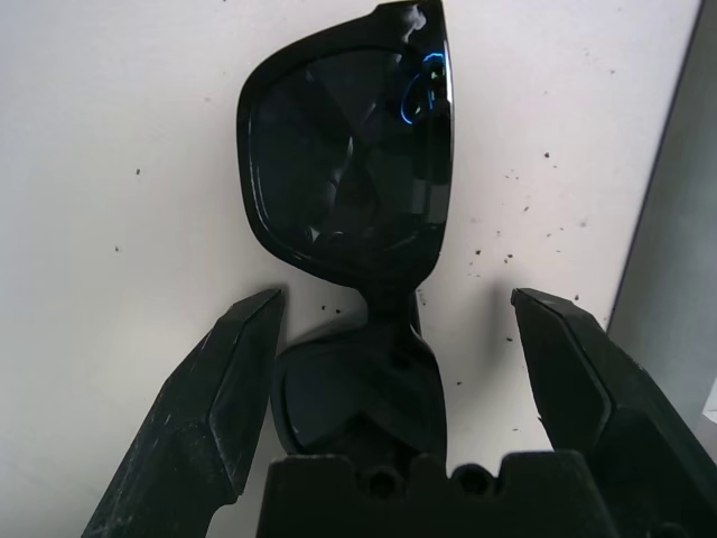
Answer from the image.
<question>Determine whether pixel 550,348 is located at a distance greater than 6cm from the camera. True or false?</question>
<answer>True</answer>
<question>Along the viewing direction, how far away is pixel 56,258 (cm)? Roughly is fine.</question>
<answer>It's about 11cm away.</answer>
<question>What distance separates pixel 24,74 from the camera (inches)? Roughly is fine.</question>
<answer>Maybe 4in.</answer>
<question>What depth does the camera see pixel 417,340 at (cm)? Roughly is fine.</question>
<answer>I'd estimate 13cm.</answer>
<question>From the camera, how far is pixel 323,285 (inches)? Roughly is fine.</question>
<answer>5in or so.</answer>
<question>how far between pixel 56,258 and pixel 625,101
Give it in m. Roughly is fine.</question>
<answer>My estimate is 0.16m.</answer>
